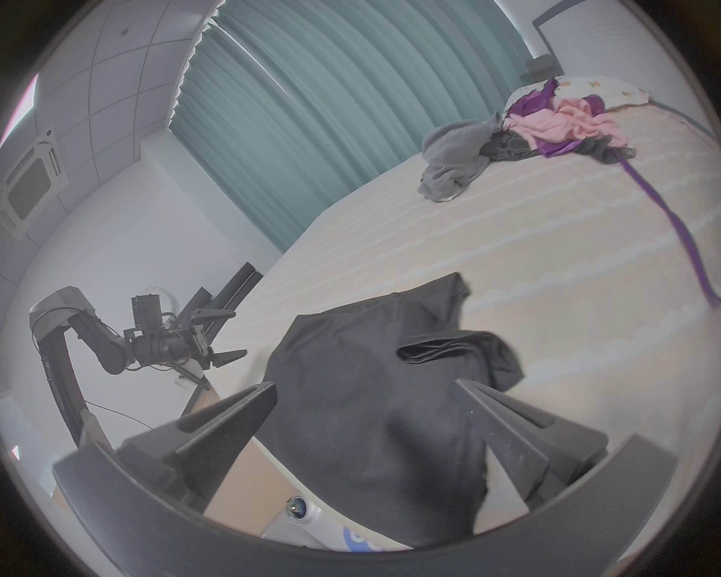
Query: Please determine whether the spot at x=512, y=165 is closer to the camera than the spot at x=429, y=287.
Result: no
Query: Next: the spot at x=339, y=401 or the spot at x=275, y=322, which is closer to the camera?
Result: spot at x=339, y=401
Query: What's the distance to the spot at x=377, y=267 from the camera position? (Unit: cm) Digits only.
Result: 33.1
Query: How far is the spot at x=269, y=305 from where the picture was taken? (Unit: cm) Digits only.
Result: 59.6
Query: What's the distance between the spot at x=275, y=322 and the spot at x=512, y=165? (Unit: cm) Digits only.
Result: 63.8
